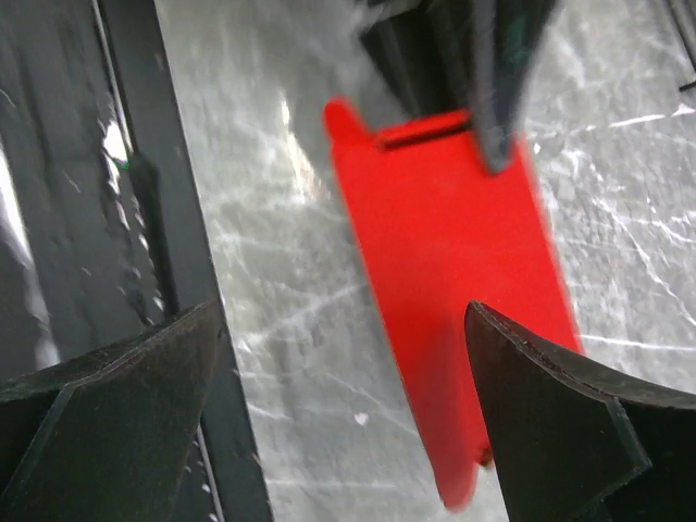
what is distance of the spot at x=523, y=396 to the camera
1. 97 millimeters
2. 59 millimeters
1
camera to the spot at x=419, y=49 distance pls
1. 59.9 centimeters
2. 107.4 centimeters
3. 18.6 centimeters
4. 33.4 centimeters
3
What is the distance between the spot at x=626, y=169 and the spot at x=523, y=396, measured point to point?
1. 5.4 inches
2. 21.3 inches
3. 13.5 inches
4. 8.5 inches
3
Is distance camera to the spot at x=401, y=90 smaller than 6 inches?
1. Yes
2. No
2
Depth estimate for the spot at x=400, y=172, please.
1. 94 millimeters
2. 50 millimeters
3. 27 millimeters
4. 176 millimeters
4
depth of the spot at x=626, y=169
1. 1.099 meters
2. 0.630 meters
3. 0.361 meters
3
